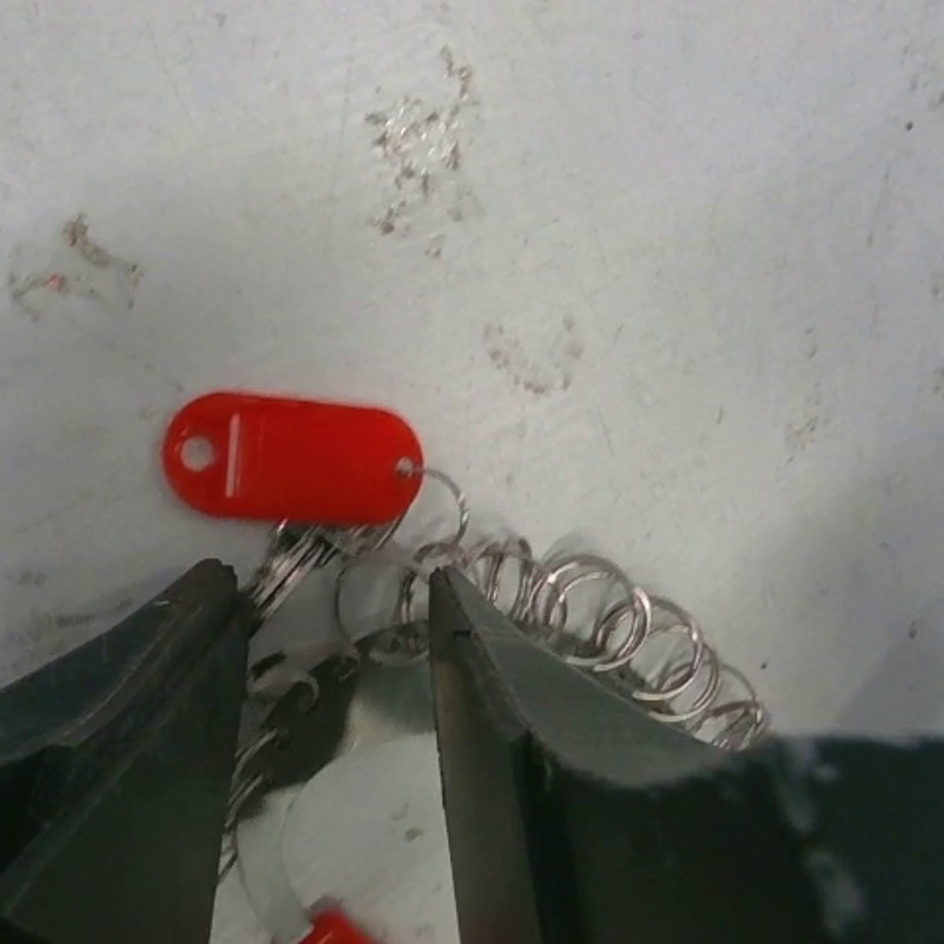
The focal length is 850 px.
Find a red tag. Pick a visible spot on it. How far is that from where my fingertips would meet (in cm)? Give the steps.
Where the fingertips would meet: at (330, 579), depth ≈ 14.9 cm
Red tag: at (268, 457), depth ≈ 15.0 cm
Ahead = object depth - fingertip depth = 15.0 - 14.9 = 0.1 cm
Right of the fingertips ≈ -1.1 cm
Down from the fingertips ≈ -2.1 cm
Total distance = √(ahead² + right² + down²) = √(0.1² + (-1.1)² + (-2.1)²) = 2.4 cm
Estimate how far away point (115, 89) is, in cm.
13.6
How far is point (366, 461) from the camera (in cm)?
15.5
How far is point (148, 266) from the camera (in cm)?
14.2
